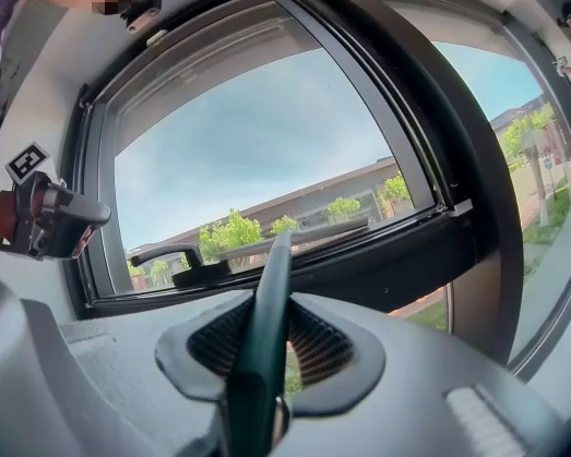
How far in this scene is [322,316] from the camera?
0.251 ft

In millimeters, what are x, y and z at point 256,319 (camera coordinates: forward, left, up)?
(94, 17, -55)

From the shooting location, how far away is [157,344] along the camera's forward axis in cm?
4.4

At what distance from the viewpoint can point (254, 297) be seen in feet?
0.337

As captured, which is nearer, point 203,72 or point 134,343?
point 134,343

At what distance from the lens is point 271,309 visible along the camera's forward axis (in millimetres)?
98

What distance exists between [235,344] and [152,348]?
5.0 cm

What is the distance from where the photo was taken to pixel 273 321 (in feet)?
0.302

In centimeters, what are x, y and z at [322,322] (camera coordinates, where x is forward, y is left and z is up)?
(7.4, -1.8, -4.4)

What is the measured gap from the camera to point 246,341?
82mm

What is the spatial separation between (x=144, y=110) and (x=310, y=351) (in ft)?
2.305

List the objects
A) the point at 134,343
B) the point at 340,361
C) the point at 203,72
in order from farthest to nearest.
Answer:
the point at 203,72 → the point at 340,361 → the point at 134,343

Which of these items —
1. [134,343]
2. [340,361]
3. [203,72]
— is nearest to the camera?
[134,343]

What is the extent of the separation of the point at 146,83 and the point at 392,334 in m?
0.754

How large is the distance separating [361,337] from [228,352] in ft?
0.219

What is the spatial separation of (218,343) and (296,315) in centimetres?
4.6

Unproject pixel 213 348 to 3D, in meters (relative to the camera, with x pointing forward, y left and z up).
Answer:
(0.065, 0.032, -0.057)

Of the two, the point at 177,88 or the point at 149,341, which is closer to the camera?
the point at 149,341

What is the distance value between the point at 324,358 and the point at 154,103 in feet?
2.265

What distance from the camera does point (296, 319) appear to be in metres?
0.095

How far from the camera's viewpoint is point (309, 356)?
3.26 inches

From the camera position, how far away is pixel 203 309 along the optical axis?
0.235ft
